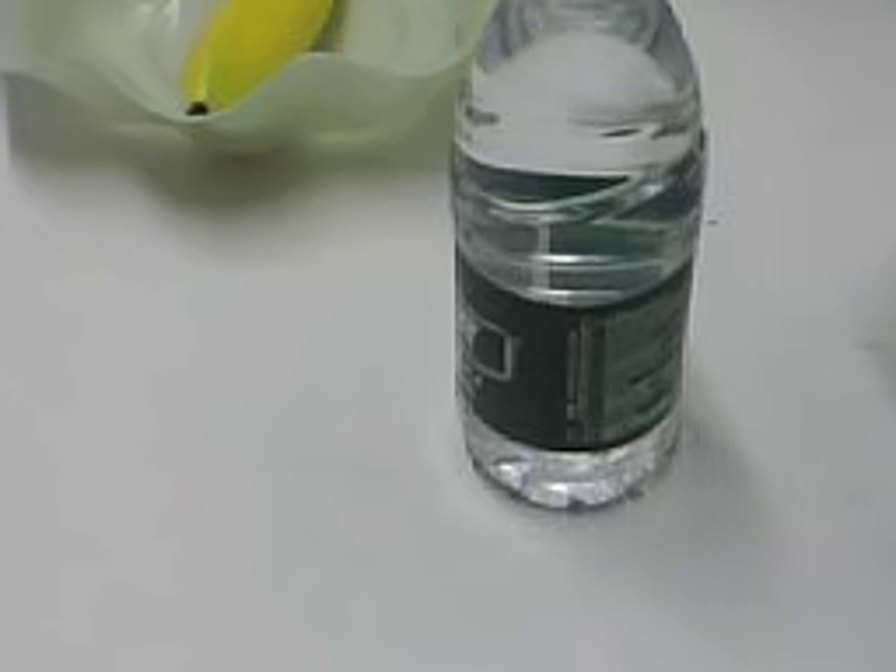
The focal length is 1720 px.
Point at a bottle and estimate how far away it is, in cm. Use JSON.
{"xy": [582, 113], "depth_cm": 36.4}
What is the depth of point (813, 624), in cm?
42.5
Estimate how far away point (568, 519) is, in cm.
45.0
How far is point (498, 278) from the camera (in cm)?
39.9
